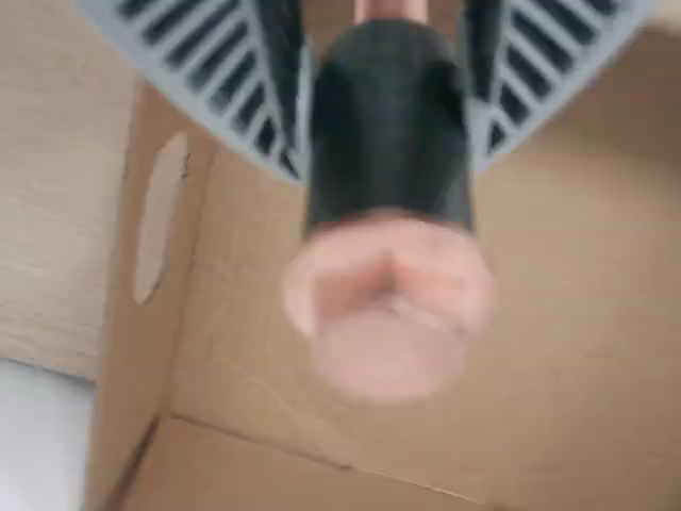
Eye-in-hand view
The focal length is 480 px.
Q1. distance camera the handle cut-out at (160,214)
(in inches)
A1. around 11.4 inches

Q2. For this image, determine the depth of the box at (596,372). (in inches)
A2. around 10.3 inches

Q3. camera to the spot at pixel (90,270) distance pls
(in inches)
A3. around 11.3 inches

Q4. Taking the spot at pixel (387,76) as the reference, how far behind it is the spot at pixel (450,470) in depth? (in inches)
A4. around 6.7 inches

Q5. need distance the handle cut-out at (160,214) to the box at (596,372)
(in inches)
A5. around 10.3 inches

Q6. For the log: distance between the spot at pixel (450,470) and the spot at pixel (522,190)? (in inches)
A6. around 6.5 inches

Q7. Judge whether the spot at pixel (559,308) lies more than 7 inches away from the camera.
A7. yep

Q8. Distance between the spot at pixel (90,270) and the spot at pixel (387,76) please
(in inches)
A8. around 9.5 inches

